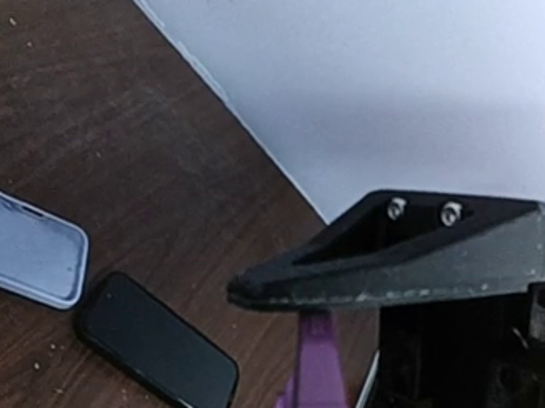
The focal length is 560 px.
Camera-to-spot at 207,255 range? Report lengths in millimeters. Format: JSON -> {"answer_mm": 565}
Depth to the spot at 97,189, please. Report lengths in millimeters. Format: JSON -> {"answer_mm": 513}
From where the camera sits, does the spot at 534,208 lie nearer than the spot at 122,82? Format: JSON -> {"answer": true}
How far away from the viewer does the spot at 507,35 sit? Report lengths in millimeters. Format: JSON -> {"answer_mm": 629}
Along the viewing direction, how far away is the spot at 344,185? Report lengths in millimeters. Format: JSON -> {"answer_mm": 791}
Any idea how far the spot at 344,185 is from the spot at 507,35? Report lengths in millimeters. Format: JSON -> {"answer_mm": 306}
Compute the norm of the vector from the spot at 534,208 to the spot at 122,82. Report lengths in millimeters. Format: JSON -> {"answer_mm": 562}
